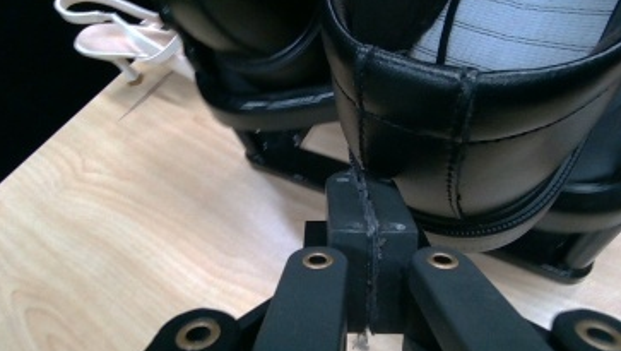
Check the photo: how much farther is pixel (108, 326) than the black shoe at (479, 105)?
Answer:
Pixel (108, 326) is 0.207 m farther back.
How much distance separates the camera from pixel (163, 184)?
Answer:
I'd say 0.357 m.
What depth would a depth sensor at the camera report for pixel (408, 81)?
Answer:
The depth is 0.085 m.
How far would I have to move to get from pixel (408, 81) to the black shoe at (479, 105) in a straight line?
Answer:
0.017 m
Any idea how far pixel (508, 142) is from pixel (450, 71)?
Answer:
Close to 0.026 m.
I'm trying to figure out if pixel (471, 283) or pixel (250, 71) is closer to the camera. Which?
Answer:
That's pixel (471, 283).
